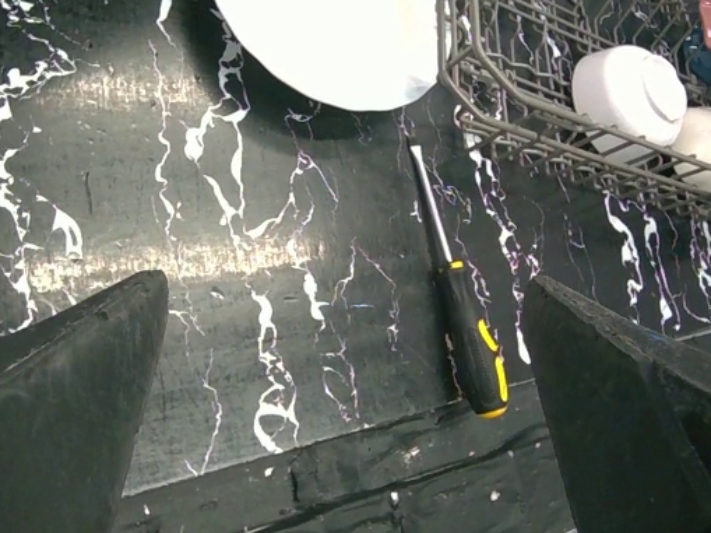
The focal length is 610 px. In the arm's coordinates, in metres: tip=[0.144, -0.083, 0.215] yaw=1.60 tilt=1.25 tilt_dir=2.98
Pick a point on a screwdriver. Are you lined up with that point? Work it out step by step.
Screwdriver: pixel (472, 340)
Spot straight below the gripper: (156, 357)
Offset right in the image ≈ 0.194 m
Offset up in the image ≈ 0.017 m
Image right, in the arm's axes = (cos(yaw), sin(yaw)) = (cos(1.60), sin(1.60)) = (-0.029, 1.000)
Image up, in the arm's axes = (-sin(yaw), cos(yaw)) = (-1.000, -0.029)
Move = offset right · image right + offset up · image up = 0.194 · (-0.029, 1.000) + 0.017 · (-1.000, -0.029) = (-0.023, 0.194) m
New position = tip + move = (0.144, -0.083) + (-0.023, 0.194) = (0.121, 0.111) m
Distance to move = √((-0.023)² + 0.194²) = 0.195 m
Lined up (within 0.02 m)? 0.195 ≥ 0.02, so no
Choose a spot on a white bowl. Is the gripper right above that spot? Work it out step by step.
White bowl: pixel (627, 88)
Spot straight below the gripper: (156, 357)
Offset right in the image ≈ 0.341 m
Offset up in the image ≈ 0.225 m
Image right, in the arm's axes = (cos(yaw), sin(yaw)) = (cos(1.60), sin(1.60)) = (-0.029, 1.000)
Image up, in the arm's axes = (-sin(yaw), cos(yaw)) = (-1.000, -0.029)
Move = offset right · image right + offset up · image up = 0.341 · (-0.029, 1.000) + 0.225 · (-1.000, -0.029) = (-0.235, 0.334) m
New position = tip + move = (0.144, -0.083) + (-0.235, 0.334) = (-0.091, 0.251) m
Distance to move = √((-0.235)² + 0.334²) = 0.408 m
Lined up (within 0.02 m)? 0.408 ≥ 0.02, so no
